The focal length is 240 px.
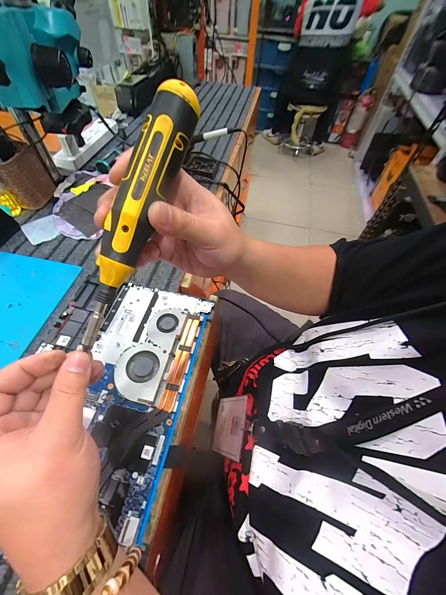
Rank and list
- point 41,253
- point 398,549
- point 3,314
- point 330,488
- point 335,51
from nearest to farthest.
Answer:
point 398,549, point 330,488, point 3,314, point 41,253, point 335,51

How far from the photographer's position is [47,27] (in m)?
0.425

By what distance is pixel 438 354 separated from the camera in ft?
0.679

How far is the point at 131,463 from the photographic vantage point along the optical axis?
0.287 metres

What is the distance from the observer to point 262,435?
333 mm

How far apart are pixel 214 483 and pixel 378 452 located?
1.130 ft

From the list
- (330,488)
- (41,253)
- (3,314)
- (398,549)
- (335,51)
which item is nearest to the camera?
(398,549)

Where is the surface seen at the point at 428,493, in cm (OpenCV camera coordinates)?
(14.8, 14.1, 17.3)

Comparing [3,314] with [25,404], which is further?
[3,314]

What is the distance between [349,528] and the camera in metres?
0.188

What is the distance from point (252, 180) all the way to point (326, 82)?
103.3 cm

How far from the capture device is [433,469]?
0.176m

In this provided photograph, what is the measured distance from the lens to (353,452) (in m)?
0.229

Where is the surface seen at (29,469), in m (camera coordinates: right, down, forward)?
(-0.122, 0.108, 0.151)

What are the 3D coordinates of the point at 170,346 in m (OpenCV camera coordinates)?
(-0.081, 0.074, 0.368)

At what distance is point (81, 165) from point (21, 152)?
0.616 feet

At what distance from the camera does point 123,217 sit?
0.592 feet

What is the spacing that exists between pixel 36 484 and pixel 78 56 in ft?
2.349

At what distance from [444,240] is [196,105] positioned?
271 mm

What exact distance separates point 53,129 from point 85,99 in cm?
185.0

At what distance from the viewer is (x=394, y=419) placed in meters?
0.208

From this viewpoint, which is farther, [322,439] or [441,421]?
[322,439]

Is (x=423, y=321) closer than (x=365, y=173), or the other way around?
(x=423, y=321)
